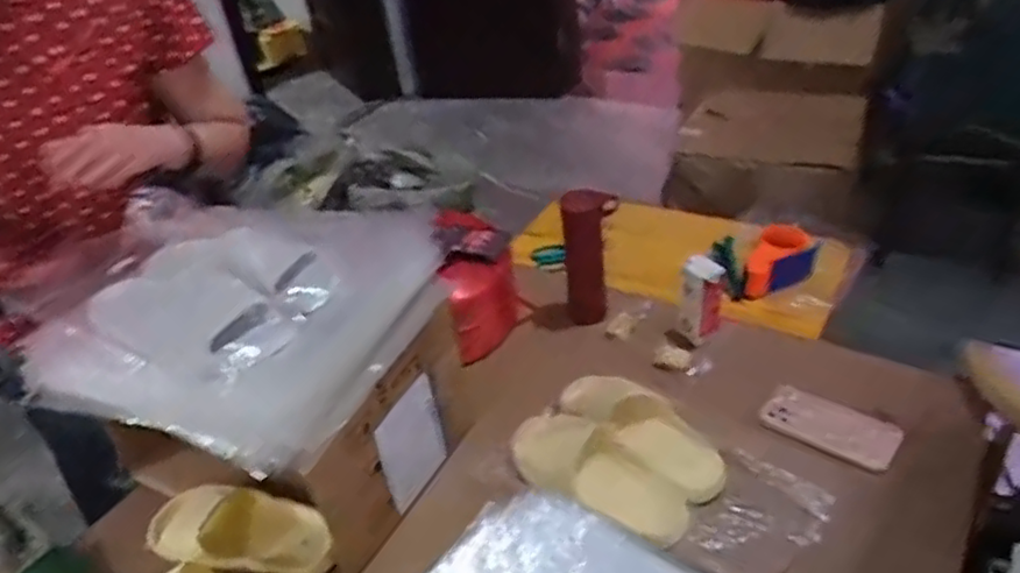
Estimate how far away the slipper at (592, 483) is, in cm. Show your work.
Opposite edges: (513, 434), (689, 518)
Real size parallel to the image plane: about 24.6 cm
Size in the image = sqrt((689 - 513)^2 + (518 - 434)^2) = 195 px
Focal length: about 740 px
Depth = focal length * real size / size in the image = 740 * 24.6 / 195 = 93.4 cm
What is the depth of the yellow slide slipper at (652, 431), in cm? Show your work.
Opposite edges: (572, 381), (723, 487)
Real size parallel to the image plane: about 24.5 cm
Size in the image = sqrt((723 - 572)^2 + (487 - 381)^2) = 184 px
Depth = focal length * real size / size in the image = 740 * 24.5 / 184 = 98.5 cm
